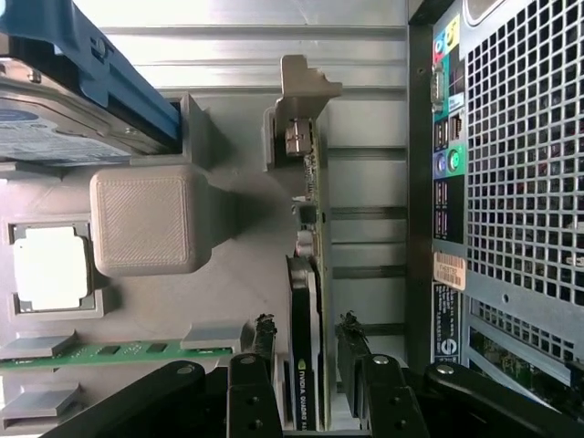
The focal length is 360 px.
Prompt: If I drew a straight line from the hard drive at pixel [55, 128] to the spot at [121, 403], how long would it be? Round it.
Response: 11 centimetres

Prompt: Does the gap between the lens and the hard drive at pixel [55, 128] exceed 30 centimetres? Return a boolean.
Response: false

Prompt: Based on this photo, what's the distance between the spot at [521, 407] and the spot at [470, 396]? Round it.
Response: 1 centimetre

Prompt: Taking 48 centimetres as the threshold, is the spot at [276, 254] beyond it from the camera? Return a boolean.
Response: false

Prompt: i need the depth for the spot at [143, 37]
Round it.
Response: 23 centimetres

Prompt: For the log: distance between the spot at [143, 37] and the spot at [276, 254]? Round it.
Response: 17 centimetres

